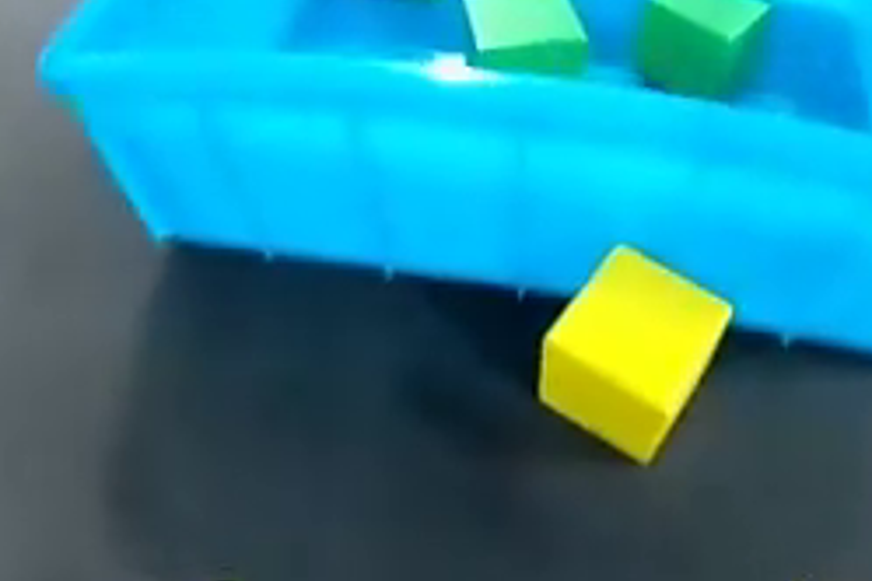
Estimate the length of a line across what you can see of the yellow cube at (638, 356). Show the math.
Actual span: about 3.1 cm
Endpoints: (566, 312), (694, 391)
Span in pixels = sqrt((694 - 566)^2 + (391 - 312)^2) = 150 px
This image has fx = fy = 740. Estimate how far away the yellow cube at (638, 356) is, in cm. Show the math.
Distance = focal length * actual span / span in pixels = 740 * 3.1 / 150 = 15.3 cm
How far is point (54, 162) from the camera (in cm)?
21.8
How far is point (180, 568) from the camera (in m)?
0.154
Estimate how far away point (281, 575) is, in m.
0.154
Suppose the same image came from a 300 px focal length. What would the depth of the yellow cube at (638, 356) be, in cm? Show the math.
Distance = focal length * actual span / span in pixels = 300 * 3.1 / 150 = 6.2 cm
